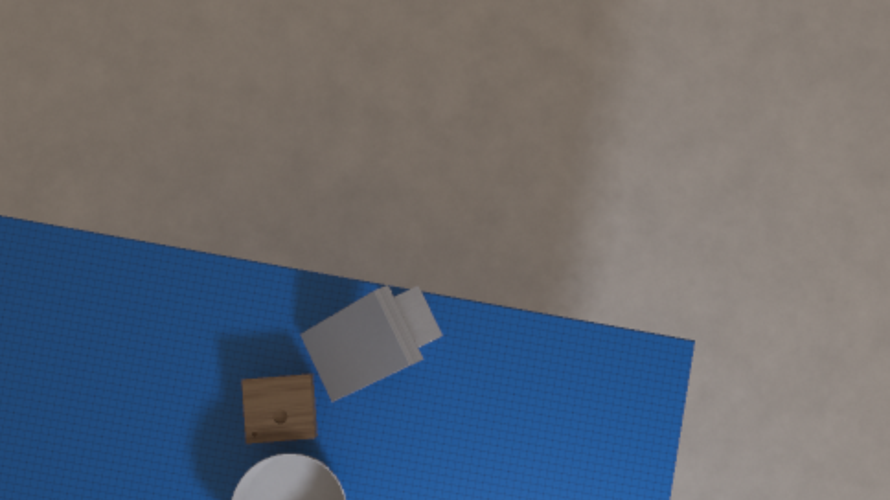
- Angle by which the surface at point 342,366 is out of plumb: 41°
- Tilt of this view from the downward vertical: 7°
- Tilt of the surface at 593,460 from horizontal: 0°
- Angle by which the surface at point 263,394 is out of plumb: 90°
